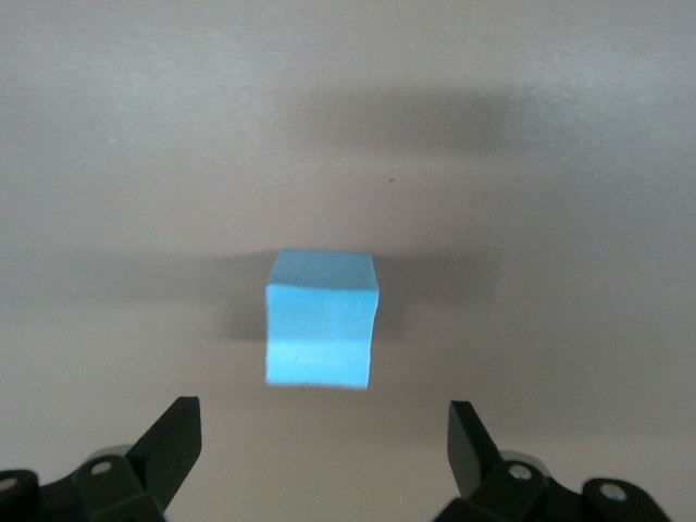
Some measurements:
The blue block at (322,321) has a depth from the camera of 225 mm.
To grasp the blue block at (322,321), the gripper must open about 57 mm.
